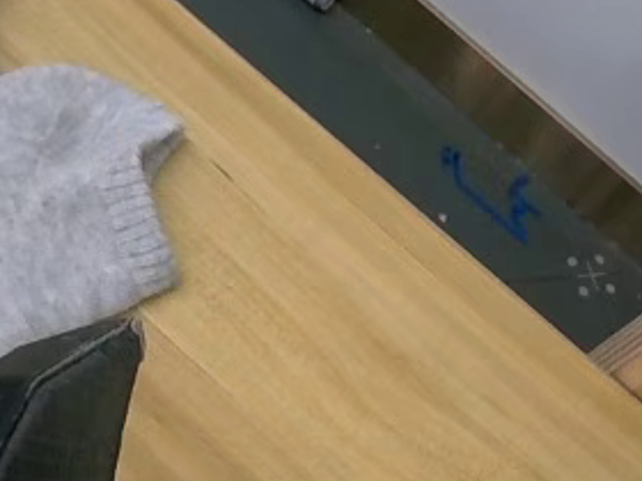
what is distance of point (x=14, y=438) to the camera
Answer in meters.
0.072 meters

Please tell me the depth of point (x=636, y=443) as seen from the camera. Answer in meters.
0.296 meters

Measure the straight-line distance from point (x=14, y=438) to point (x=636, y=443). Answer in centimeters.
26.5 centimeters

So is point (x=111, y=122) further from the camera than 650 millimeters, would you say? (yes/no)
No

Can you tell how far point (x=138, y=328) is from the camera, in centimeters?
10.5 centimeters

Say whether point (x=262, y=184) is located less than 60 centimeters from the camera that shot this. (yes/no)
Yes

